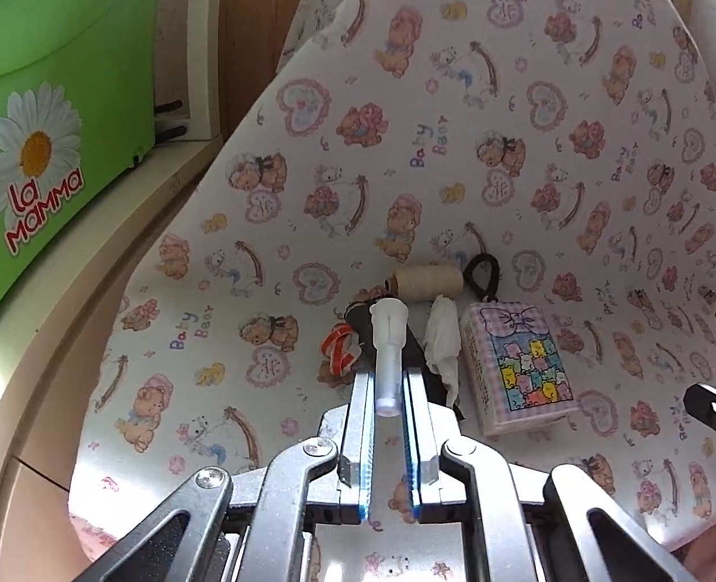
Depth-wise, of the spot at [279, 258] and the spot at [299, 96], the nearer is the spot at [299, 96].
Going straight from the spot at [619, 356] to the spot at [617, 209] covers 13 cm.
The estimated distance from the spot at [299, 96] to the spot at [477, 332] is 17 cm.
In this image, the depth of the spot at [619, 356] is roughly 21 cm.
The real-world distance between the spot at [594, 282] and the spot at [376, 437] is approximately 24 cm.
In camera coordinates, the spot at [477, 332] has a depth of 18 cm.
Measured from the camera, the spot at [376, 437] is 17 cm away.
